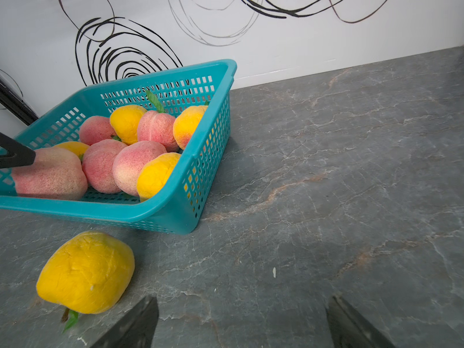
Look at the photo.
[request] if the hand moves 50 centimeters straight ahead, does it still fall short of the teal basket @ (184,87)
Return a boolean.
[reply] False
[request] Sideways adjustment for the pink-red fuzzy toy peach @ (130,162)? Give it in centimetres. A rough figure will do. Tell me briefly.
[reply] Just about 15 centimeters to the left.
[request] Is the separation between the pink peach @ (99,157) and the tool tip below 20 centimeters? Return a boolean.
[reply] False
